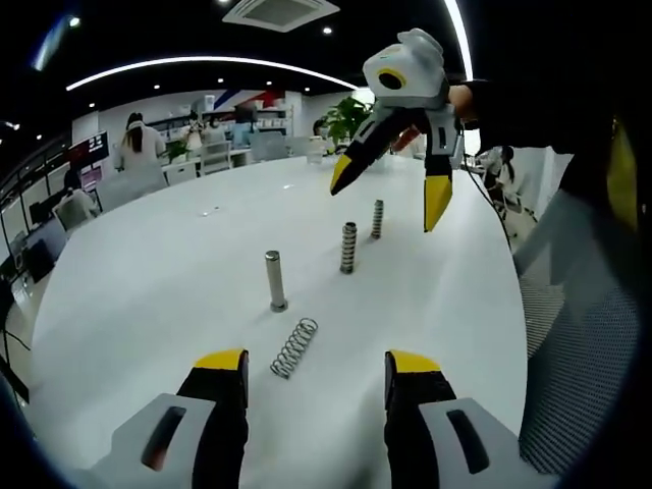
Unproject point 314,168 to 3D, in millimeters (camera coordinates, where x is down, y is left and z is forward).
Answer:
(-376, 27, 906)

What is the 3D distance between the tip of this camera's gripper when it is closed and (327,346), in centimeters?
4.7

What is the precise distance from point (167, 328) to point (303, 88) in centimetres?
751.9

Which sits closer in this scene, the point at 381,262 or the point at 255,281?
the point at 255,281

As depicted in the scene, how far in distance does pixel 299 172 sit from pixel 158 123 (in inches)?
202.30

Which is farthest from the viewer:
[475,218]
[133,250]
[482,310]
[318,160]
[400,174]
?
[318,160]

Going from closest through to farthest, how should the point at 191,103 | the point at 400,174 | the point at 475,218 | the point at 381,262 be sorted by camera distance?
the point at 381,262 < the point at 475,218 < the point at 400,174 < the point at 191,103

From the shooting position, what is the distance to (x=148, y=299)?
0.19 metres

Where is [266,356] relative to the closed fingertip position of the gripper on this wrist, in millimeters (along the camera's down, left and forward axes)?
(21, 45, 35)

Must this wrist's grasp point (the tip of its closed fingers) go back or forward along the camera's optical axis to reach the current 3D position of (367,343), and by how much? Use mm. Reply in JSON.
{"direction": "forward", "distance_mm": 46}

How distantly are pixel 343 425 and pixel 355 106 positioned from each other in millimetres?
973

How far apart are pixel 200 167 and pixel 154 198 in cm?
228.0

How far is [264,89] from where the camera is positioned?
4873 mm

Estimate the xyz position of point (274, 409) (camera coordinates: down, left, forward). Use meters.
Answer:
(0.102, 0.030, 0.113)

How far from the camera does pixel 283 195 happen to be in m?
0.53

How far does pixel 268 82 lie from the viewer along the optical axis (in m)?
4.69

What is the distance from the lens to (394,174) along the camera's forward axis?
83.0 centimetres

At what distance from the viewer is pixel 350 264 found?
237mm

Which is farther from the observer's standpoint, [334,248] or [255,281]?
[334,248]

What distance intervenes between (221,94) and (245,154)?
348.3 cm

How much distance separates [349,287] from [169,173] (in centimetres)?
294.9

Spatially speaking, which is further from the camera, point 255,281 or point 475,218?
point 475,218

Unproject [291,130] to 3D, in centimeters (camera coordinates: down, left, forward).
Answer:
(-373.1, 86.6, 579.2)

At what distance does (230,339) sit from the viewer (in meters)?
0.16

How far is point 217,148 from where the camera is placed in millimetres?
2485

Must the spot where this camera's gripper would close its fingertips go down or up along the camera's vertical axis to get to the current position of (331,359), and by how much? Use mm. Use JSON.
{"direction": "down", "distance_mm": 21}

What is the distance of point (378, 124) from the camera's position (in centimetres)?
20.4
